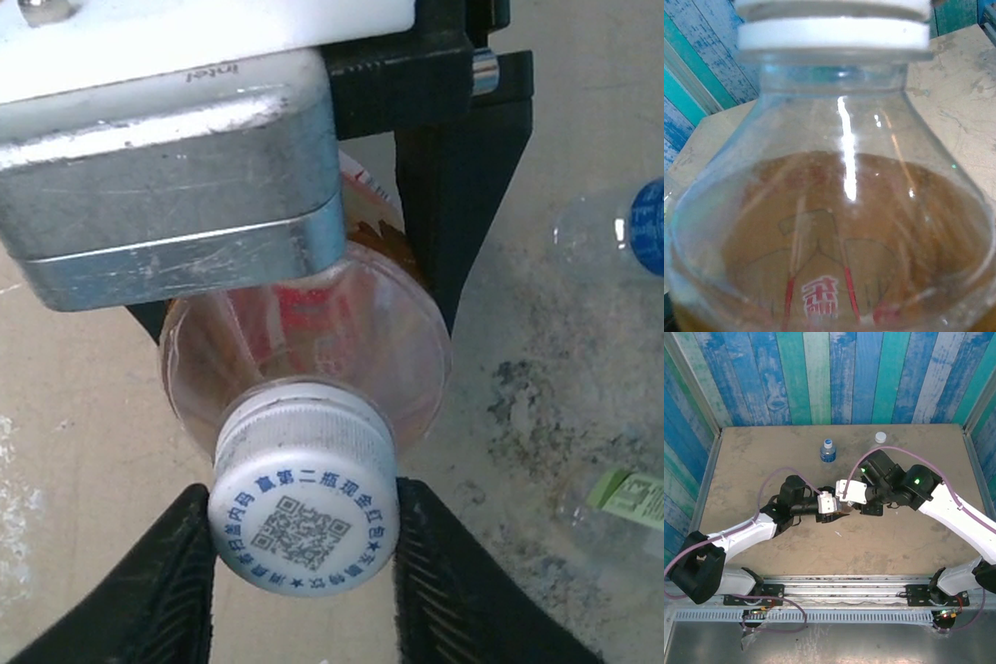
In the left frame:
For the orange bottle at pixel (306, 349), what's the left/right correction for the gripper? right 0.1 cm
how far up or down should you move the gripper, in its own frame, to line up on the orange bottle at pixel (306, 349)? up 1.2 cm
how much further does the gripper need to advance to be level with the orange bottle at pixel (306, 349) approximately 2.9 cm
